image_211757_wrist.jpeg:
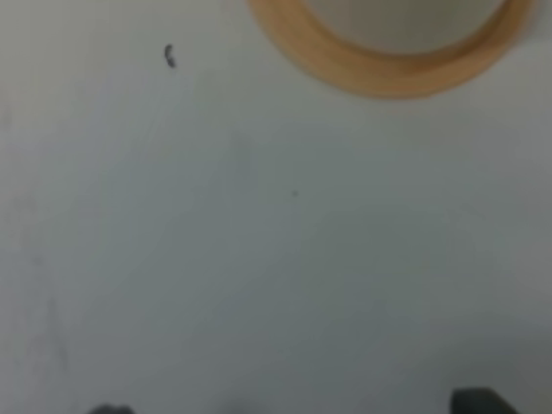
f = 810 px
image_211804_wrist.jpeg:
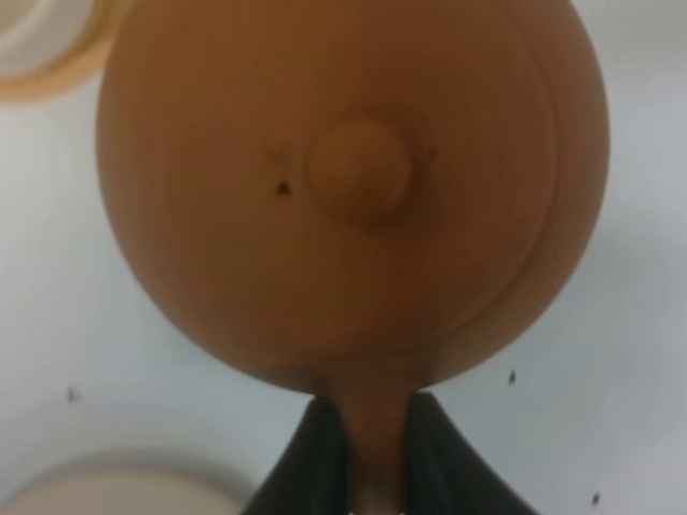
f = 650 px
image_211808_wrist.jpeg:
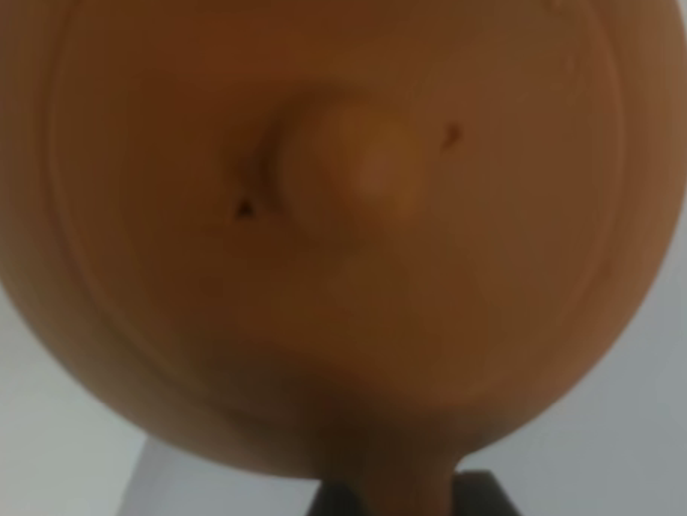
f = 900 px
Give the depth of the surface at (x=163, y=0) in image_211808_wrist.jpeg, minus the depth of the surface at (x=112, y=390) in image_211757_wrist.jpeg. -0.041 meters
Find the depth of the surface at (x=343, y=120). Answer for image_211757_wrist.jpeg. Approximately 0.189 meters
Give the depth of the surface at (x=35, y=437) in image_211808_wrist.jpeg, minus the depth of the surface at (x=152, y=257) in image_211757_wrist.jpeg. 0.077 meters
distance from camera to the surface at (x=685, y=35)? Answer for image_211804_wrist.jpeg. Approximately 0.209 meters
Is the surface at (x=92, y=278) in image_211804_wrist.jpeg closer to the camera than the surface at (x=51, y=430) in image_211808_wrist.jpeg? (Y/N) Y
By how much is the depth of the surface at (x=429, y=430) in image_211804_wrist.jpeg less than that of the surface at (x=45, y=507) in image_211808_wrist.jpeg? 0.173 meters
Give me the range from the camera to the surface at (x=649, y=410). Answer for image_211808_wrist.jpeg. Approximately 0.343 meters
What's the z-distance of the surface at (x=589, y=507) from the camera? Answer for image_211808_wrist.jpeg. Approximately 0.349 meters
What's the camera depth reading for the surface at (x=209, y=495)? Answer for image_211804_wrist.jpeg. Approximately 0.211 meters
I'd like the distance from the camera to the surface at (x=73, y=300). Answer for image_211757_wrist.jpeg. Approximately 0.171 meters
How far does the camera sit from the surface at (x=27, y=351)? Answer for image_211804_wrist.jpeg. Approximately 0.191 meters
